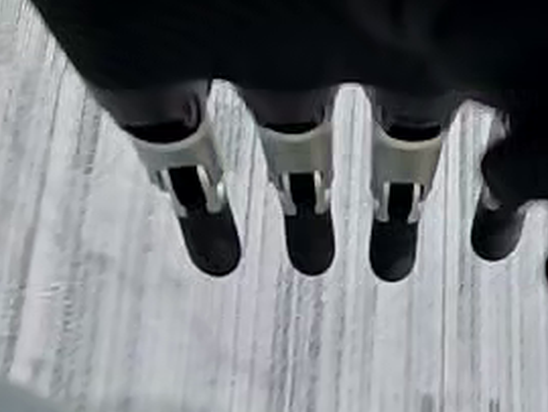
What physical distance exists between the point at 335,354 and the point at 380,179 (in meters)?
0.437

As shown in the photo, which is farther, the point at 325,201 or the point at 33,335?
the point at 33,335

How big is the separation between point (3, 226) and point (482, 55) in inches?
23.94

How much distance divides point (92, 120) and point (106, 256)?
141mm

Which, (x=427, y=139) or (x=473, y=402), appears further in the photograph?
(x=473, y=402)

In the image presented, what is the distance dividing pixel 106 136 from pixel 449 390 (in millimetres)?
418

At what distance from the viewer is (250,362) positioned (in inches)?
22.32

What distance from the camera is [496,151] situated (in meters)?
0.076

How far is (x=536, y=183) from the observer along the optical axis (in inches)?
2.75

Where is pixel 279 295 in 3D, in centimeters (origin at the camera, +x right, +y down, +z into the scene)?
(0.5, 8.6, 59.2)

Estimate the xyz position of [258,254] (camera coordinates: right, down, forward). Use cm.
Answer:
(-1.4, 4.7, 60.2)

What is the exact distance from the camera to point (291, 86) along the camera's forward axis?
3.84 inches

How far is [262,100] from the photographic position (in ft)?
0.412

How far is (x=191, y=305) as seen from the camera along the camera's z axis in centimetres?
58.4

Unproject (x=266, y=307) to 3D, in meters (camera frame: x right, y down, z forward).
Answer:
(-0.007, 0.097, 0.588)

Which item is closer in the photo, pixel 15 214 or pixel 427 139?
pixel 427 139

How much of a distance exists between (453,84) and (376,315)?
1.746ft

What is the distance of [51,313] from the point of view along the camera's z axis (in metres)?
0.576

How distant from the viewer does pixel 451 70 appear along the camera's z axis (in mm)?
73

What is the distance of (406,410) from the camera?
55.7 cm

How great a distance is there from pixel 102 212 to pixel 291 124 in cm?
50.8
